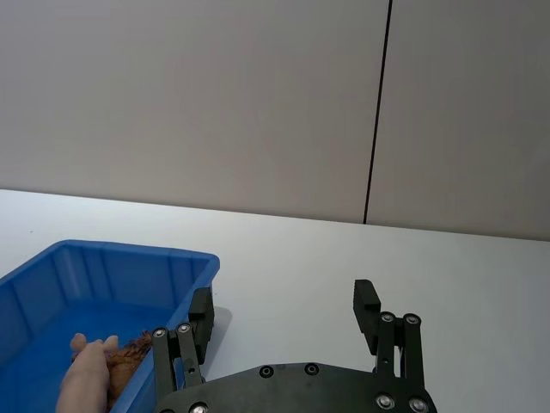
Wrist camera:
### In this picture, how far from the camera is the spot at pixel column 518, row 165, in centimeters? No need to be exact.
46 centimeters

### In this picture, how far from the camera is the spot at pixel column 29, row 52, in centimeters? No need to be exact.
54 centimeters

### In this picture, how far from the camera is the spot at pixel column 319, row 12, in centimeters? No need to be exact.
45 centimeters

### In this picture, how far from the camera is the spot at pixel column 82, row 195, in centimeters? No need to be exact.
64 centimeters

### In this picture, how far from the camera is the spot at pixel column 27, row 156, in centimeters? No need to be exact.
63 centimeters

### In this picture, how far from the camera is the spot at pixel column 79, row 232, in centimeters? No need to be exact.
51 centimeters

